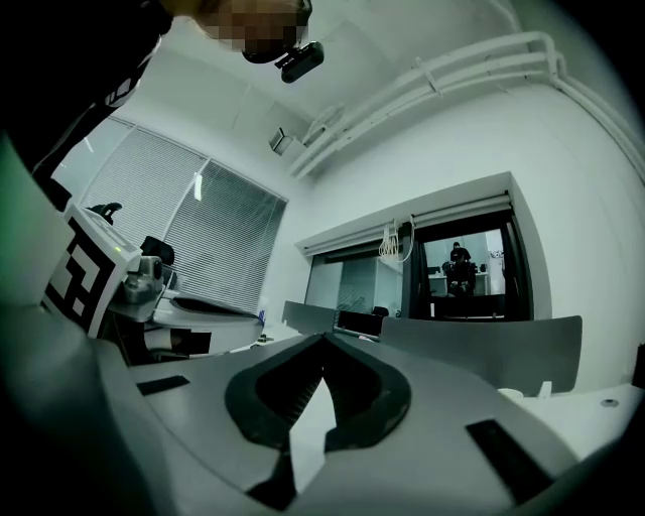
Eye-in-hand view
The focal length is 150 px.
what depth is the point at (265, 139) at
about 184.1 centimeters

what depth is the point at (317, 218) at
about 178.0 centimeters

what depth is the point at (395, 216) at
about 109.5 centimeters

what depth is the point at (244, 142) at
about 163.6 centimeters

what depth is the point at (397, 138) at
about 120.1 centimeters

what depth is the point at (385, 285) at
about 156.8 centimeters

